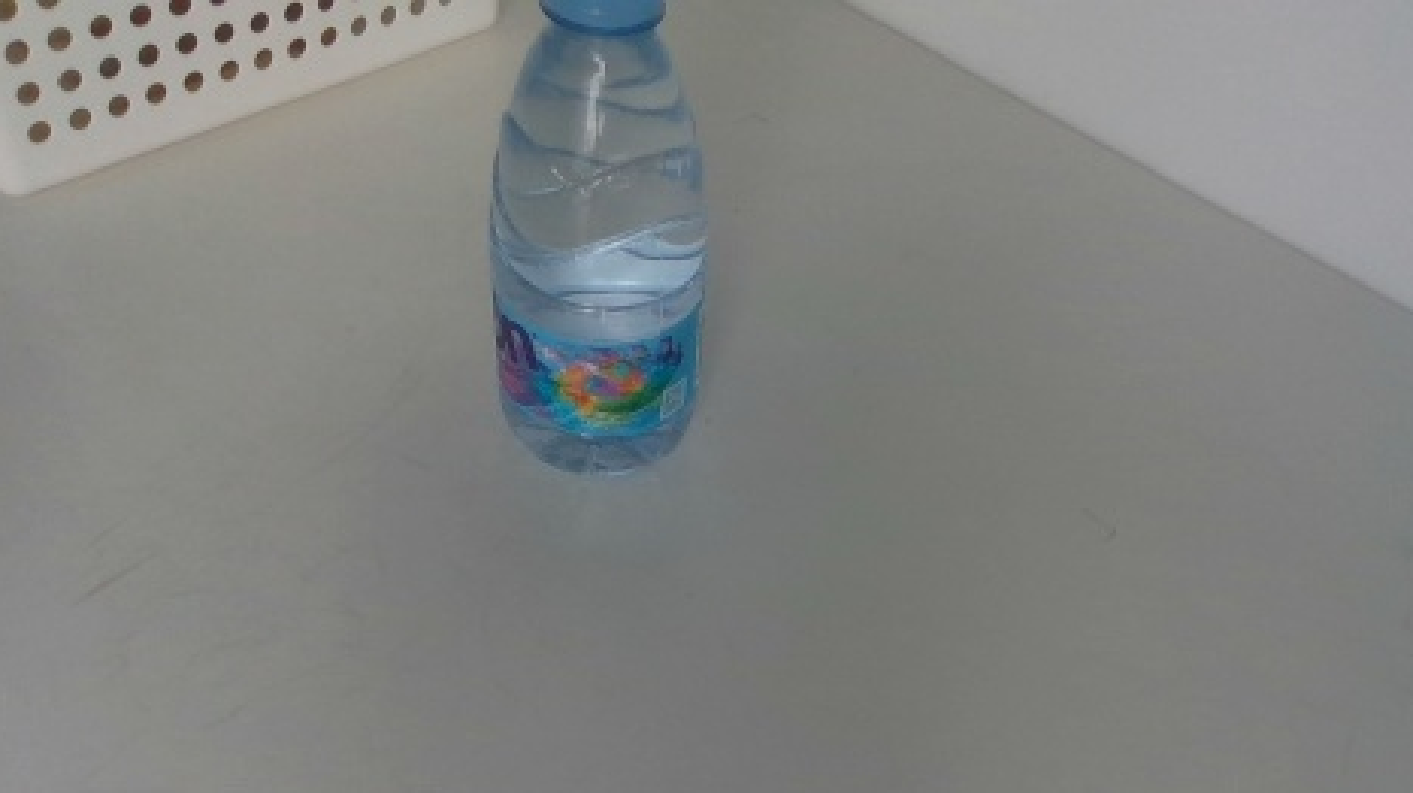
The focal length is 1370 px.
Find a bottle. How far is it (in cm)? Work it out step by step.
Position in the image: (600, 164)
Endpoints: (491, 236), (706, 236)
Size in pixels = 706 - 491 = 215 px
Real size ~ 6.3 cm
Depth = focal length * real size / size in pixels = 1370 * 6.3 / 215 = 40.1 cm
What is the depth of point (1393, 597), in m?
0.462
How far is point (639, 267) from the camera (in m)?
0.400
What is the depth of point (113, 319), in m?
0.480
